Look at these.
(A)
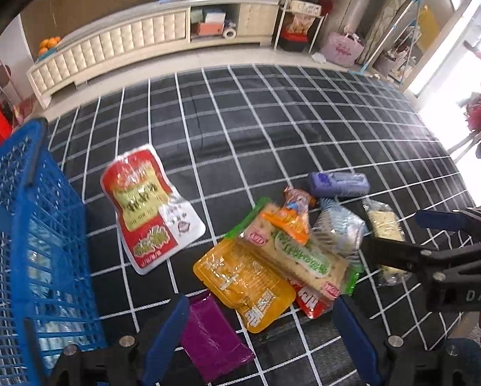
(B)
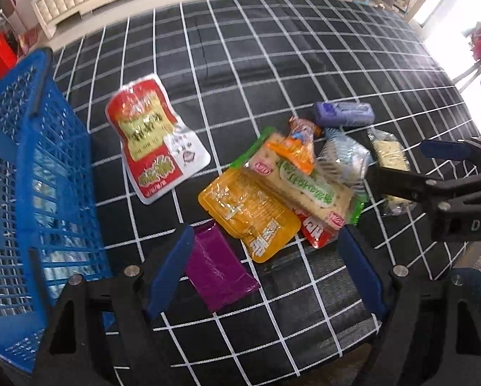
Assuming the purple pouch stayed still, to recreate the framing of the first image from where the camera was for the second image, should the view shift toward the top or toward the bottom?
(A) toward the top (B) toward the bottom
A
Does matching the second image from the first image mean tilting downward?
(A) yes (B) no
A
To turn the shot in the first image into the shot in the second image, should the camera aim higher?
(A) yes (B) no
B
